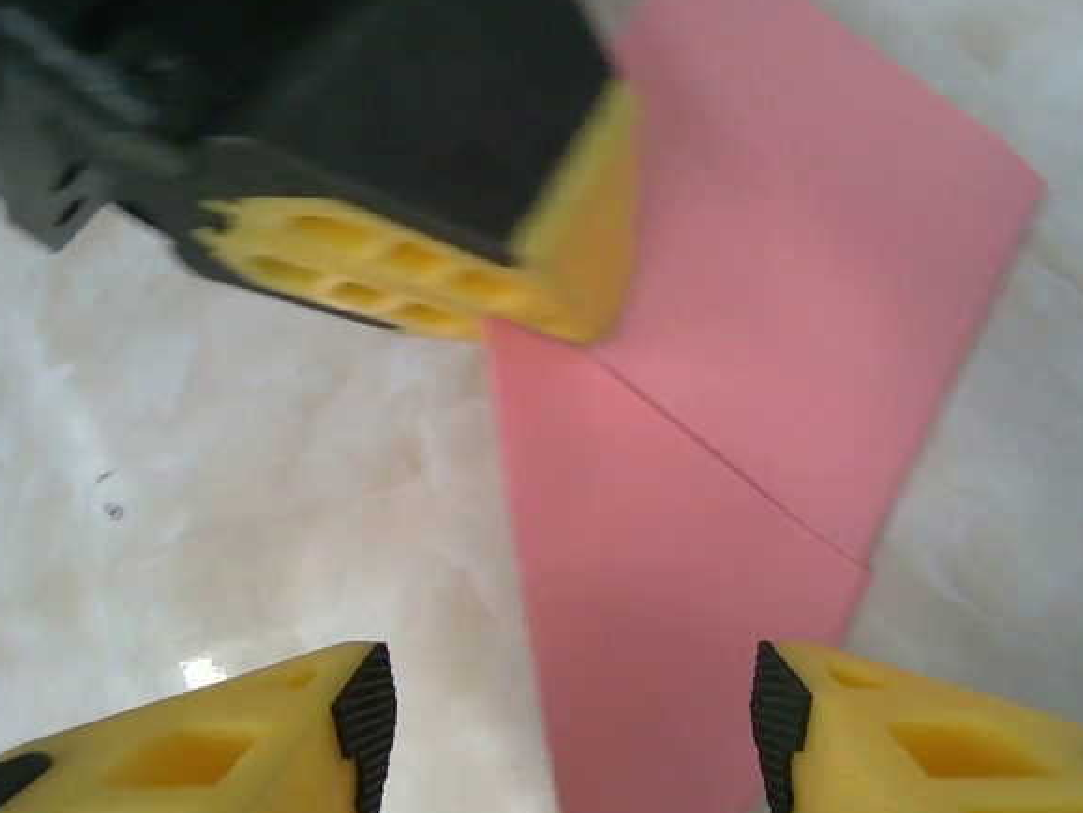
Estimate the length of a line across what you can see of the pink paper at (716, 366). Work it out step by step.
True size ≈ 17.3 cm
Endpoints: (548, 736), (864, 44)
Size in the image = sqrt((864 - 548)^2 + (736 - 44)^2) = 761 px
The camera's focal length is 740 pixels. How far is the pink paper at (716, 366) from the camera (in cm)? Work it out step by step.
Depth = focal length * true size / size in the image = 740 * 17.3 / 761 = 16.8 cm
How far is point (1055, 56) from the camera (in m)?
0.184
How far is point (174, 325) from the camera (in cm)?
19.0
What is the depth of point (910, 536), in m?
0.149
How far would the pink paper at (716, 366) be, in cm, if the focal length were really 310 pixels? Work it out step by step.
Depth = focal length * true size / size in the image = 310 * 17.3 / 761 = 7.0 cm
